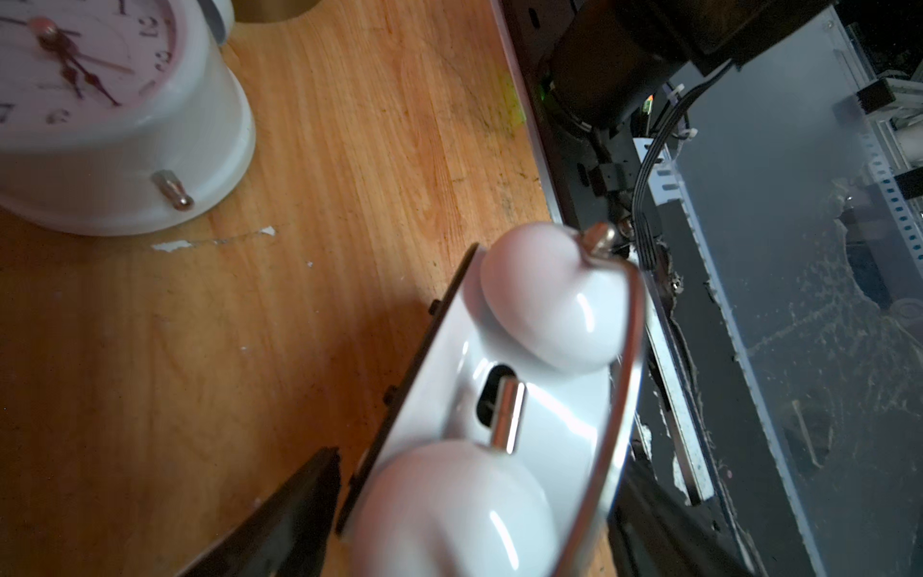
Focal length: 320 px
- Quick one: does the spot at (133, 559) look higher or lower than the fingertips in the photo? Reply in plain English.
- In the photo, the spot at (133, 559) appears lower than the fingertips.
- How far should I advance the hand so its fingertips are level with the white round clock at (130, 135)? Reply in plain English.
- Counting only the direction the gripper points, the white round clock at (130, 135) is ahead of the jaw tips by 0.040 m.
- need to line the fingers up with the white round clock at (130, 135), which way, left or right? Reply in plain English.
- Relative to the end effector, the white round clock at (130, 135) falls on the left.
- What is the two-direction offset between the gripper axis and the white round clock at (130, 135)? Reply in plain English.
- The sideways and vertical offset from the gripper's axis to the white round clock at (130, 135) is 0.099 m left and 0.080 m up.
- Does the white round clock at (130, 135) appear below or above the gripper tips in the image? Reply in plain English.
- In the image, the white round clock at (130, 135) is above the gripper tips.
